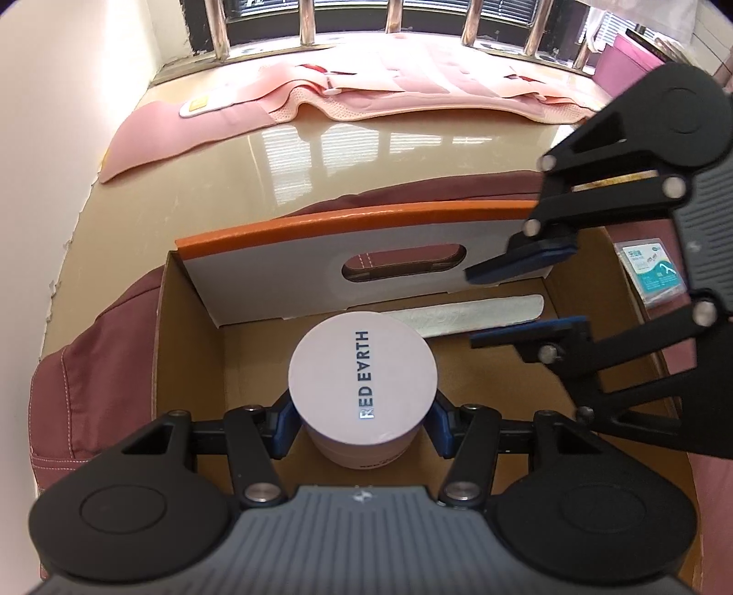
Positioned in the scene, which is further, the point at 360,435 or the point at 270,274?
the point at 270,274

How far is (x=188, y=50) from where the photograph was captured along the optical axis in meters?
0.410

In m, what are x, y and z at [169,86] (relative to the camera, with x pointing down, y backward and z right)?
(-0.326, -0.364, -0.286)

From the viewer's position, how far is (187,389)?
13.0 cm

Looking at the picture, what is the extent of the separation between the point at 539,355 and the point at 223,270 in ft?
0.468

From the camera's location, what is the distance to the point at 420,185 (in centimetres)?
23.0

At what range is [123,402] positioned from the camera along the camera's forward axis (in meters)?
0.159

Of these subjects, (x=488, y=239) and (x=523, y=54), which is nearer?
(x=488, y=239)

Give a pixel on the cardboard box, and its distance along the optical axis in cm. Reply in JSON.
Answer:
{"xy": [188, 348], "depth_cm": 13.9}

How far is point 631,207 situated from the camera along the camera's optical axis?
0.271 feet

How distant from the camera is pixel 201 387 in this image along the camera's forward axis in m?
0.146

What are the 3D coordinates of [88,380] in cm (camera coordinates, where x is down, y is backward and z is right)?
(4.5, -16.0, -17.3)

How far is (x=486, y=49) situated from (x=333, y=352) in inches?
23.03

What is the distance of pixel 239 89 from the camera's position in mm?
330

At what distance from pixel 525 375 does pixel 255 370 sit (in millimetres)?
155

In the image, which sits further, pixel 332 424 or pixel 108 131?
pixel 108 131

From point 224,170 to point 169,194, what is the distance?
0.054 meters

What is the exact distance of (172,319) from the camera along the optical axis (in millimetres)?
128
